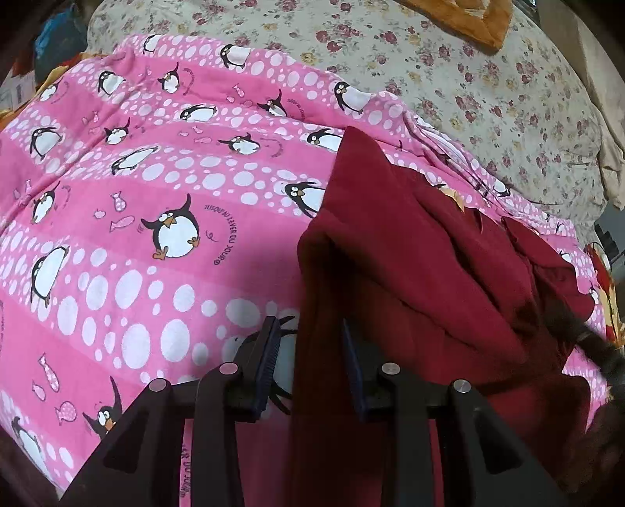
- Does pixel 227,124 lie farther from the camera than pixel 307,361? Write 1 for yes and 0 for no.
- 1
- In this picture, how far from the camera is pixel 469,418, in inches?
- 1.9 in
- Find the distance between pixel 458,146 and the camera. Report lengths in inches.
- 11.5 in
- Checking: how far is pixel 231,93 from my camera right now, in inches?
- 10.9 in
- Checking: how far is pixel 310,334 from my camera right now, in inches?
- 4.7 in
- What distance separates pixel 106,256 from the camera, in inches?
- 4.5 in
